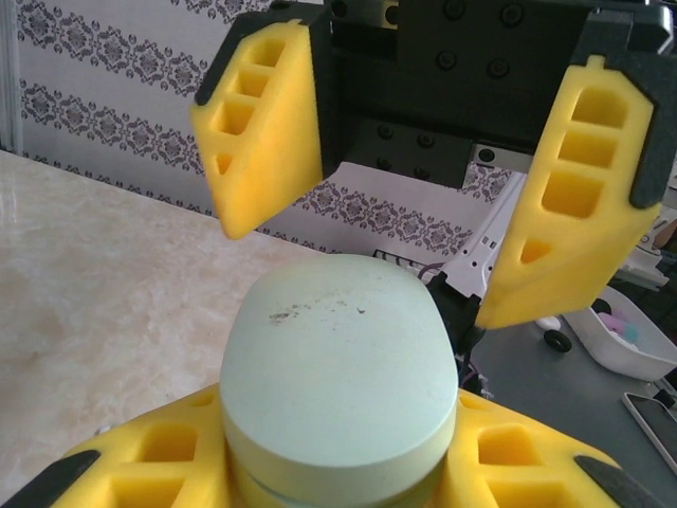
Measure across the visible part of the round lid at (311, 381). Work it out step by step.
Actual size ≈ 3.8 cm
Endpoints: (220, 381), (457, 381)
Size in pixels = 457 − 220 = 237 px
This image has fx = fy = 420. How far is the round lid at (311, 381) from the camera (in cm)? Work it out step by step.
Distance from the camera = focal length × actual size / size in pixels = 420 × 3.8 / 237 = 6.7 cm
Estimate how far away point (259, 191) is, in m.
0.120
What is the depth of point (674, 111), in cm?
8.9
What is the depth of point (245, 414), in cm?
6.2
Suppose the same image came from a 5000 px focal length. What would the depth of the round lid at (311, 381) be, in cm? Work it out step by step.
Distance from the camera = focal length × actual size / size in pixels = 5000 × 3.8 / 237 = 80.2 cm
